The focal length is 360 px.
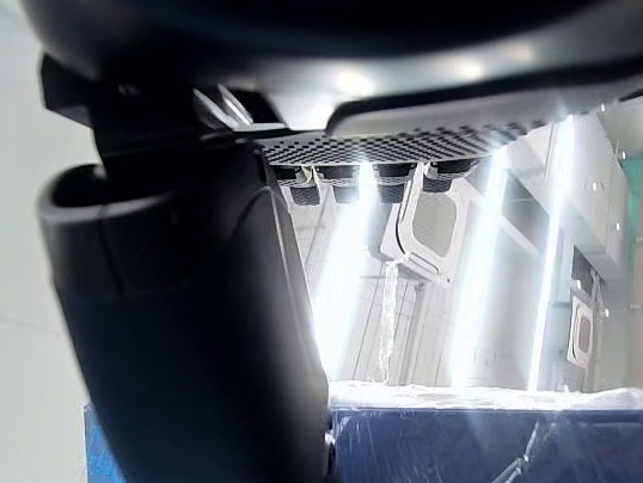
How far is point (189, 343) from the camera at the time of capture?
0.049m

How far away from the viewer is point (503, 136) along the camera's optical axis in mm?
67

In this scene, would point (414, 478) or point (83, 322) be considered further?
point (414, 478)

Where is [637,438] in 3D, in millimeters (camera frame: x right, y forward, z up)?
(60, 62, -37)

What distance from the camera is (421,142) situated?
0.071 m

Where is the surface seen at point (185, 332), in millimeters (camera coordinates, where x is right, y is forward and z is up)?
(-18, 48, -12)

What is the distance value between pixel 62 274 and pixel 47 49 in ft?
0.099

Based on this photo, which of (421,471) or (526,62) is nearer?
(526,62)

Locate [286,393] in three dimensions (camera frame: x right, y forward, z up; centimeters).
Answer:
(-0.6, 5.9, -2.5)

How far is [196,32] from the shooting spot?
4.6 centimetres

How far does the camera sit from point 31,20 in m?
0.048

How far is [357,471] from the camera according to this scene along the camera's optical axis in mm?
72

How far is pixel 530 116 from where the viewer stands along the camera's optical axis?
2.31 inches

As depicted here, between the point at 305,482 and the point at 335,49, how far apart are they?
2.78 inches

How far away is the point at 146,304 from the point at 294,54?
3.7 cm

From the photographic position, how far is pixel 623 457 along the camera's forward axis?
0.062 meters

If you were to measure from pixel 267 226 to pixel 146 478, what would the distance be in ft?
0.142

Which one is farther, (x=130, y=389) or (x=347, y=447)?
(x=347, y=447)

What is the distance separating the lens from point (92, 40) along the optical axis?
4.7 centimetres

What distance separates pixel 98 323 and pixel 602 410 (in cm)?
8.8
